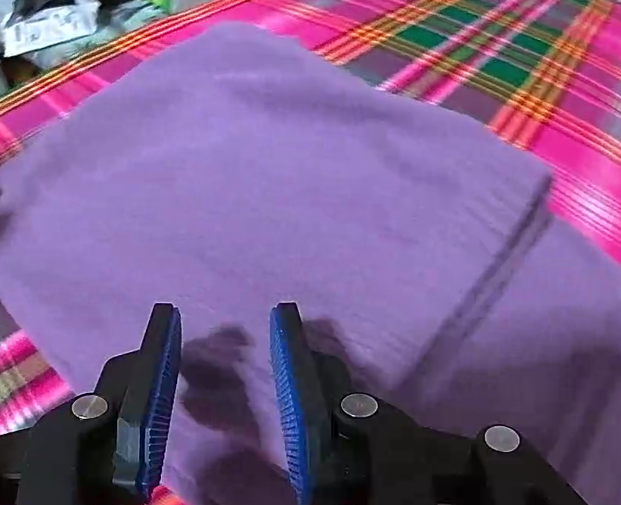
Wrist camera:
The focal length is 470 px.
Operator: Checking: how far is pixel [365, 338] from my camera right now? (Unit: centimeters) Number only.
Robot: 15.0
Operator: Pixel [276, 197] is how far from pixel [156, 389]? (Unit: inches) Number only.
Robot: 4.7
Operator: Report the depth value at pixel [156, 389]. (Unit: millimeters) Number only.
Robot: 85
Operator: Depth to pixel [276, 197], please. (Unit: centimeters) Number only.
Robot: 19.2
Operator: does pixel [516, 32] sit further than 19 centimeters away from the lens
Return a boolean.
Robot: true
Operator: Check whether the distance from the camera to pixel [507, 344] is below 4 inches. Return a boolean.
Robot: false
